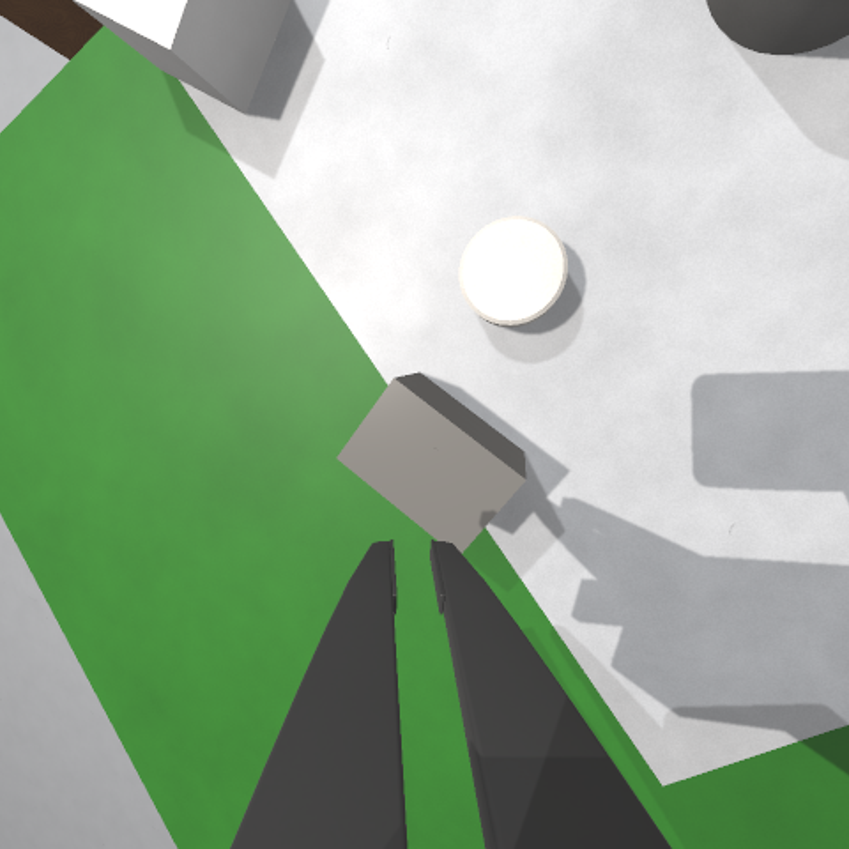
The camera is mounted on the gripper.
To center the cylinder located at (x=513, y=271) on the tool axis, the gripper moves 0.04 meters to the right and 0.05 meters up.
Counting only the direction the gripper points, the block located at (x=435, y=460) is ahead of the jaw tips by 0.05 meters.
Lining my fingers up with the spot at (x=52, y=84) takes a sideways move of 0.16 meters to the left.
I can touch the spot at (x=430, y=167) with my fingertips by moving 0.01 meters to the right, 0.09 meters up and 0.12 meters forward.
